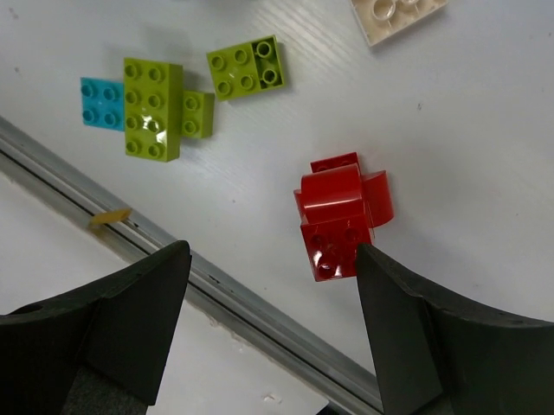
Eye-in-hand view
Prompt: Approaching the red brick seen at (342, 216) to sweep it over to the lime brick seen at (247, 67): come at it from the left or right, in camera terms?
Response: right

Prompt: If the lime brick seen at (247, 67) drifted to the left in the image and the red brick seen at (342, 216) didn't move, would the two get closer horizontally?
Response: no

